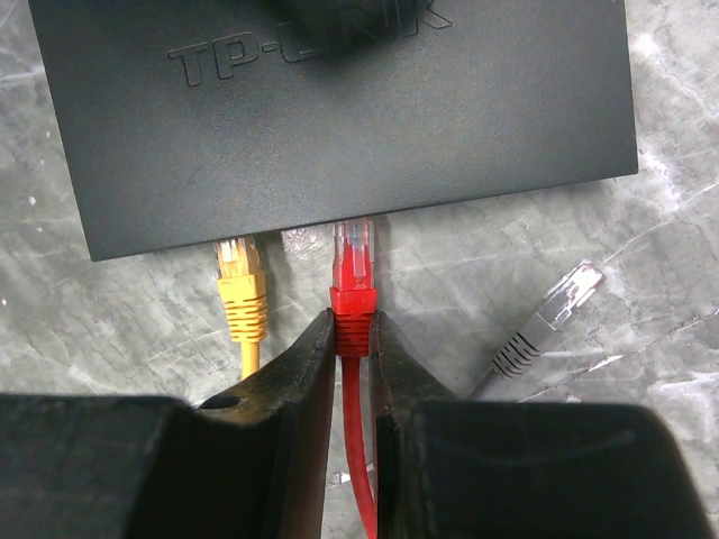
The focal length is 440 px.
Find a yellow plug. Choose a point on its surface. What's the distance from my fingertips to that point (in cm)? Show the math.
Where the fingertips would meet: pixel (352, 322), depth ≈ 14.9 cm
Yellow plug: pixel (240, 283), depth ≈ 13.9 cm
Forward = object depth - fingertip depth = 13.9 - 14.9 = -1.0 cm
Right of the fingertips ≈ -3.5 cm
Down from the fingertips ≈ -1.3 cm
Total distance = sqrt(forward^2 + right^2 + down^2) = sqrt((-1.0)^2 + (-3.5)^2 + (-1.3)^2) = 3.9 cm
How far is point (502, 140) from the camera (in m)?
0.112
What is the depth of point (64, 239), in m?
0.166
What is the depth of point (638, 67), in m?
0.127
